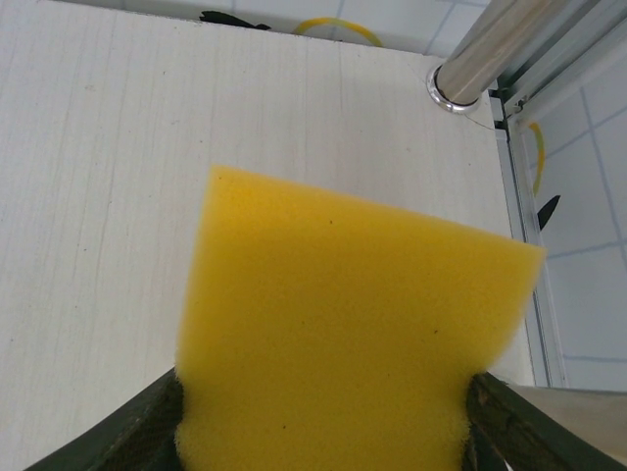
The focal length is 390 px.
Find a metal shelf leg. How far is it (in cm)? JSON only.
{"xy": [490, 48], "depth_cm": 16.7}
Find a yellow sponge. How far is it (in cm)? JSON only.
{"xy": [343, 335], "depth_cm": 7.7}
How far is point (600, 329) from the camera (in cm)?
26.1
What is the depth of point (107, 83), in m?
0.16
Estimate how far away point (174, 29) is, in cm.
17.8
